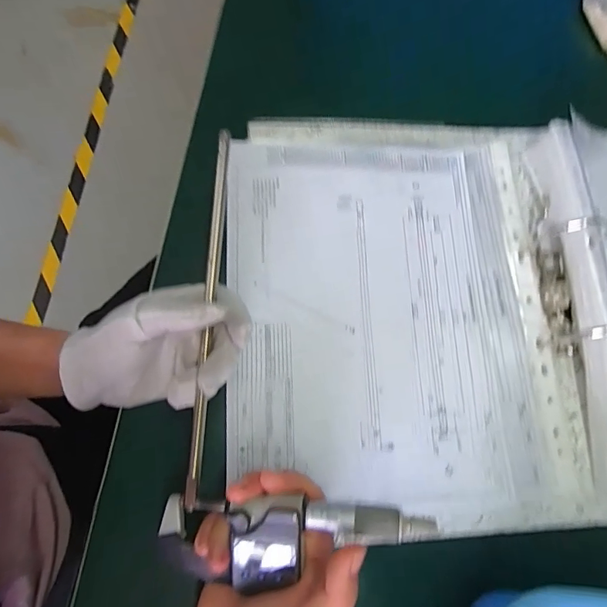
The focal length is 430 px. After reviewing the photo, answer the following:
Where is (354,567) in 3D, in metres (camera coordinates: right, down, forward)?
(0.026, 0.136, 0.220)

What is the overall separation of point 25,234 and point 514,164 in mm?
1051

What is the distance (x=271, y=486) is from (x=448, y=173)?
1.002 feet

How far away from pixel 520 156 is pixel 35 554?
531mm

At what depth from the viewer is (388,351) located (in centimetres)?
34.4

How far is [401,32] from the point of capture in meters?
0.526

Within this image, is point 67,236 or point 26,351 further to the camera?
point 67,236

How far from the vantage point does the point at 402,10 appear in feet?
1.685

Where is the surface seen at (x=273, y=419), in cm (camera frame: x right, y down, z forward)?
(-2.2, 8.5, 31.5)

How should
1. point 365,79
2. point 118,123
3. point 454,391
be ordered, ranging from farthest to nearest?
point 118,123, point 365,79, point 454,391

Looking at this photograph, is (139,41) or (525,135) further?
(139,41)

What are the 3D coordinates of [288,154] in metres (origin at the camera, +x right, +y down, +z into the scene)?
(-0.013, -0.129, 0.378)

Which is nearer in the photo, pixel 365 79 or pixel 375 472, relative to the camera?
pixel 375 472

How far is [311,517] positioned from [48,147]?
3.985ft

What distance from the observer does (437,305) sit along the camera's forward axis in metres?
0.359

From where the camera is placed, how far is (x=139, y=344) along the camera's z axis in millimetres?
266

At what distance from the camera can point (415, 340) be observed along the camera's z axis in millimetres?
348

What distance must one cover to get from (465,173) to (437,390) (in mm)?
197

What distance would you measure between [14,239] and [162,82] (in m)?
0.584

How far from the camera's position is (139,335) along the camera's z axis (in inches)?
10.33

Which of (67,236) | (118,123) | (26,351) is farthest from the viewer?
(118,123)

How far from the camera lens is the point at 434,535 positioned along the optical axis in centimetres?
31.5

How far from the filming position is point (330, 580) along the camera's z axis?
220 mm
